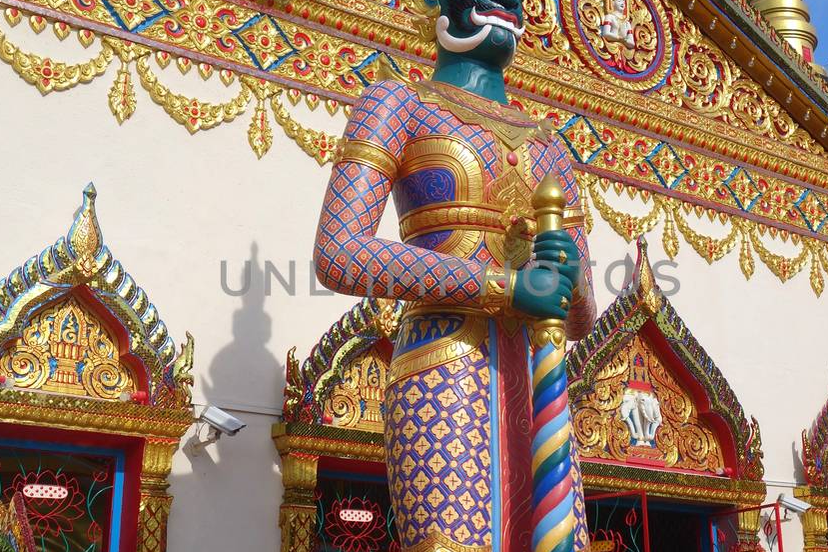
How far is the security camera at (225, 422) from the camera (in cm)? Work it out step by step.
Edges: (198, 423), (245, 423)
Real size: about 18.1 cm
Apparent size = 245 - 198 = 47 px
Focal length: about 1230 px
Distance from the camera = focal length * real size / apparent size = 1230 * 18.1 / 47 = 473.7 cm
